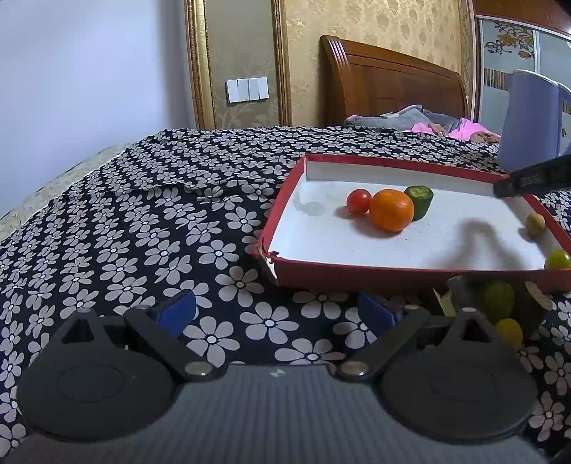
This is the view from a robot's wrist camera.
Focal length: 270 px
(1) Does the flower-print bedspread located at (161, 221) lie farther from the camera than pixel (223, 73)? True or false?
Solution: False.
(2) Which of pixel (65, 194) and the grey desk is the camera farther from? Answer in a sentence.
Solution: I don't see any grey desk in this image.
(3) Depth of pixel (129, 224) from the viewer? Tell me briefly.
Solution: About 11.1 in.
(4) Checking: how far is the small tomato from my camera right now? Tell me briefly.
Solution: 10.1 in or so.
